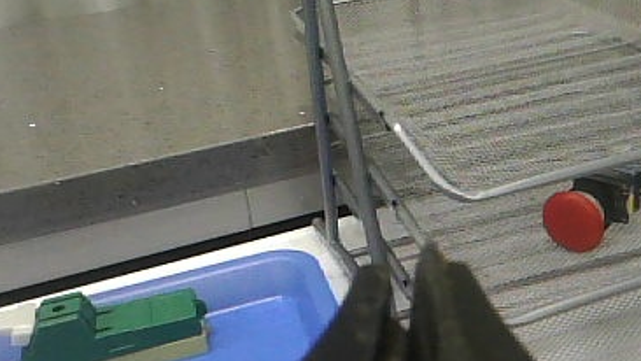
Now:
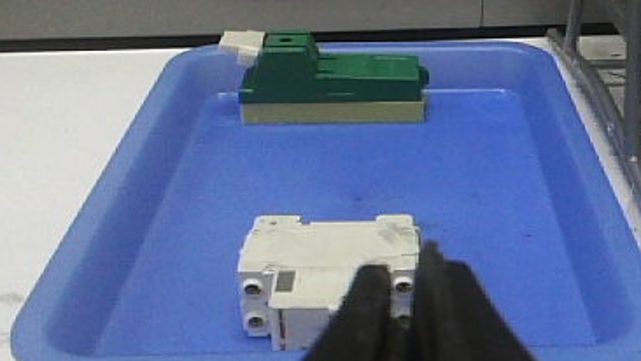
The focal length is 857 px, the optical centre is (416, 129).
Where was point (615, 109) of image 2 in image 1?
hidden
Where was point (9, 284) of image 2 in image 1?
out of view
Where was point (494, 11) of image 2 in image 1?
[261, 213]
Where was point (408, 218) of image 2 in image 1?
out of view
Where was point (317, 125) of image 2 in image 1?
out of view
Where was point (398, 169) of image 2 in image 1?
out of view
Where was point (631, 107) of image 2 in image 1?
hidden
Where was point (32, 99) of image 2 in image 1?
out of view
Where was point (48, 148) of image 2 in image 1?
out of view
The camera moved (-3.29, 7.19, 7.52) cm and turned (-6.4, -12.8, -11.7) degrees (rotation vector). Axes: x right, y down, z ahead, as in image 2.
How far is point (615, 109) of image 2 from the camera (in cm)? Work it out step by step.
Same point in image 1: hidden, so can't triangulate
Depth ≈ 53.0 cm
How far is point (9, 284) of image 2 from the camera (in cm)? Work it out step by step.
Same point in image 1: out of view, so can't triangulate
Depth ≈ 41.3 cm
